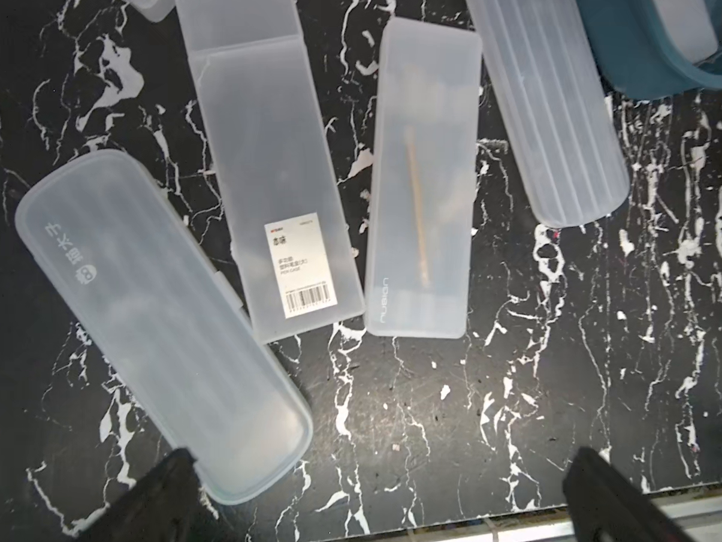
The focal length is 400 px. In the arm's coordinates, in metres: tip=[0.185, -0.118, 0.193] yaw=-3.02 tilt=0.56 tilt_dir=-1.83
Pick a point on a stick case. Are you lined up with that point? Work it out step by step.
Stick case: at (424, 177)
Where the gripper would land: (325, 333)
Offset right in the picture ≈ 0.069 m
Offset up in the picture ≈ 0.100 m
Picture right, in the arm's axes = (cos(yaw), sin(yaw)) = (cos(-3.02), sin(-3.02)) = (-0.993, -0.121)
Picture up, in the arm's axes = (-sin(yaw), cos(yaw)) = (0.121, -0.993)
Move = offset right * picture right + offset up * picture up = 0.069 * (-0.993, -0.121) + 0.100 * (0.121, -0.993) = (-0.056, -0.108) m
Goal = tip + move = (0.185, -0.118) + (-0.056, -0.108) = (0.129, -0.226) m
Distance to move = sqrt((-0.056)^2 + (-0.108)^2) = 0.122 m
Lined up (within 0.02 m)? 0.122 >= 0.02, so no
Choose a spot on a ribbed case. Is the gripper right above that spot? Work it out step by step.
Ribbed case: at (538, 73)
Where the gripper would land: (325, 333)
Offset right in the picture ≈ 0.154 m
Offset up in the picture ≈ 0.175 m
Picture right, in the arm's axes = (cos(yaw), sin(yaw)) = (cos(-3.02), sin(-3.02)) = (-0.993, -0.121)
Picture up, in the arm's axes = (-sin(yaw), cos(yaw)) = (0.121, -0.993)
Move = offset right * picture right + offset up * picture up = 0.154 * (-0.993, -0.121) + 0.175 * (0.121, -0.993) = (-0.132, -0.192) m
Goal = tip + move = (0.185, -0.118) + (-0.132, -0.192) = (0.053, -0.310) m
Distance to move = sqrt((-0.132)^2 + (-0.192)^2) = 0.233 m
Lined up (within 0.02 m)? 0.233 >= 0.02, so no
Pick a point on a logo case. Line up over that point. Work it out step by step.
Logo case: at (159, 321)
Where the gripper would land: (325, 333)
Offset right in the picture ≈ -0.102 m
Offset up in the picture ≈ 0.012 m
Picture right, in the arm's axes = (cos(yaw), sin(yaw)) = (cos(-3.02), sin(-3.02)) = (-0.993, -0.121)
Picture up, in the arm's axes = (-sin(yaw), cos(yaw)) = (0.121, -0.993)
Move = offset right * picture right + offset up * picture up = -0.102 * (-0.993, -0.121) + 0.012 * (0.121, -0.993) = (0.103, 0.000) m
Goal = tip + move = (0.185, -0.118) + (0.103, 0.000) = (0.288, -0.118) m
Distance to move = sqrt(0.103^2 + 0.000^2) = 0.103 m
Lined up before the move (within 0.02 m)? 0.103 >= 0.02, so no
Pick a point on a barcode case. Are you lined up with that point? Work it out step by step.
Barcode case: at (268, 158)
Where the gripper would land: (325, 333)
Offset right in the picture ≈ -0.036 m
Offset up in the picture ≈ 0.106 m
Picture right, in the arm's axes = (cos(yaw), sin(yaw)) = (cos(-3.02), sin(-3.02)) = (-0.993, -0.121)
Picture up, in the arm's axes = (-sin(yaw), cos(yaw)) = (0.121, -0.993)
Move = offset right * picture right + offset up * picture up = -0.036 * (-0.993, -0.121) + 0.106 * (0.121, -0.993) = (0.049, -0.101) m
Goal = tip + move = (0.185, -0.118) + (0.049, -0.101) = (0.234, -0.219) m
Distance to move = sqrt(0.049^2 + (-0.101)^2) = 0.112 m
Lined up (within 0.02 m)? 0.112 >= 0.02, so no
